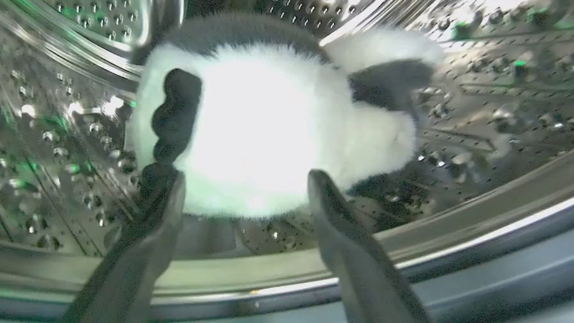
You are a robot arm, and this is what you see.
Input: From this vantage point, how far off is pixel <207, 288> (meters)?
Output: 0.126 metres.
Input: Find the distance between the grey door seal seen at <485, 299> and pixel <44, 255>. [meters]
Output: 0.167 metres.
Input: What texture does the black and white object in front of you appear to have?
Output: Soft and furry
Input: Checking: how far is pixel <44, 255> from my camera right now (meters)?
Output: 0.098 metres.
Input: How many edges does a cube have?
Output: Twelve
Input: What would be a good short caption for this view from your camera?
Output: Gripper reaching for a plush toy in a metal drum
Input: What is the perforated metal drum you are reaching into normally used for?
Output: It is normally used to hold laundry while it is washed or dried.
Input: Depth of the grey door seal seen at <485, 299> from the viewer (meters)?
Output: 0.130 metres.
